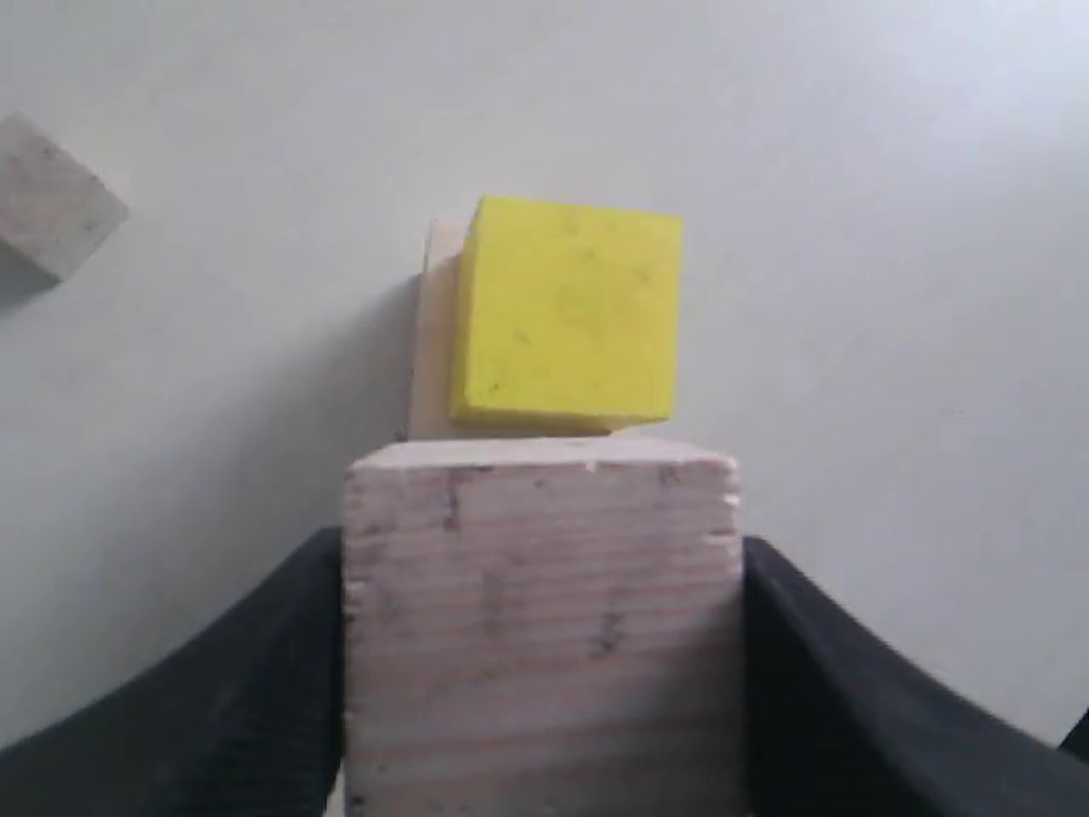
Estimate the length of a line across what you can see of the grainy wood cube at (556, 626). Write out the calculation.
Actual size ≈ 4.7 cm
Edge pixels: (348, 629), (739, 625)
Size in pixels = √((739 - 348)² + (629 - 625)²) = 391 px
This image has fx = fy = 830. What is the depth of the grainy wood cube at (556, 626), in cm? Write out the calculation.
Depth = focal length · actual size / size in pixels = 830 · 4.7 / 391 = 10.0 cm
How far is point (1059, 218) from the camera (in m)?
0.440
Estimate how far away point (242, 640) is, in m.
0.085
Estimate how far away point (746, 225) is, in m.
0.405
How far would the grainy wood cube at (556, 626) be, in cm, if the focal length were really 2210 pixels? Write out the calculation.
Depth = focal length · actual size / size in pixels = 2210 · 4.7 / 391 = 26.6 cm
